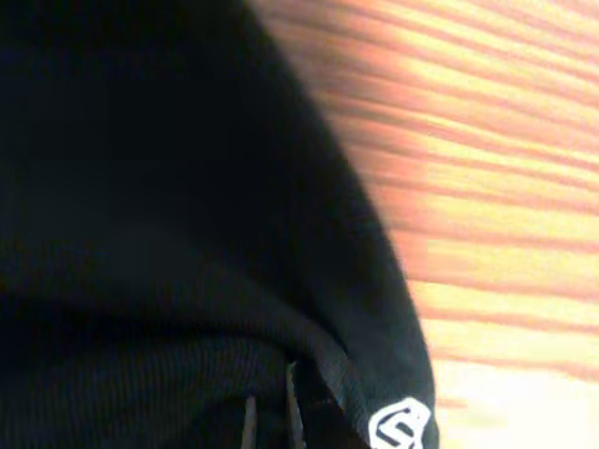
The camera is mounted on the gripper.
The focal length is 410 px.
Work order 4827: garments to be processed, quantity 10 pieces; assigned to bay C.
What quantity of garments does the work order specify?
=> 10 pieces
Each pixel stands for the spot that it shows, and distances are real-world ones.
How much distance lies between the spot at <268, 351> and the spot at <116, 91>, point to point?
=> 2.9 inches
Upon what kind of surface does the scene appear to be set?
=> A light wood-grain surface
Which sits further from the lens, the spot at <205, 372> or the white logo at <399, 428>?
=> The white logo at <399, 428>
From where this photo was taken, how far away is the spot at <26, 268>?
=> 3.6 inches
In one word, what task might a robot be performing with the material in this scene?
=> Folding
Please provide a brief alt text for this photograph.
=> Black fabric on a wooden surface
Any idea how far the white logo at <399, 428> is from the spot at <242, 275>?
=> 2.7 inches
